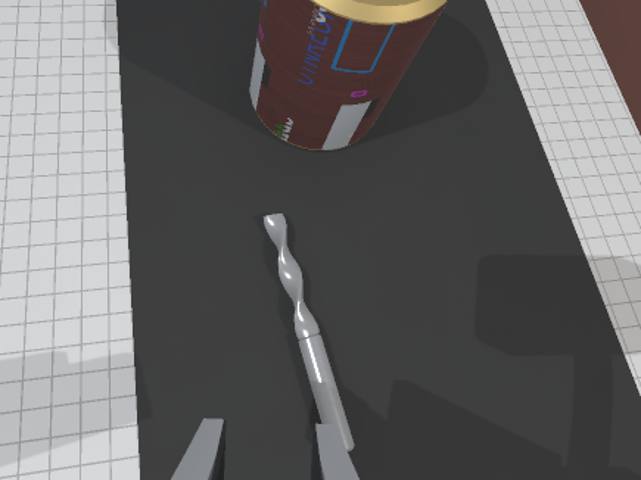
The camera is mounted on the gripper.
the can seen at 347,6 vertical displacement from TCP boresight, wrist camera ... up 5.5 inches
the drill bit seen at 308,334 offset from fingertips ... right 0.6 inches, then up 0.2 inches, then forward 3.4 inches
the can seen at 347,6 depth value ... 7.3 inches
the point at 433,240 from gripper fingertips ... 6.1 inches
the can seen at 347,6 lateral side vs the fingertips ... right
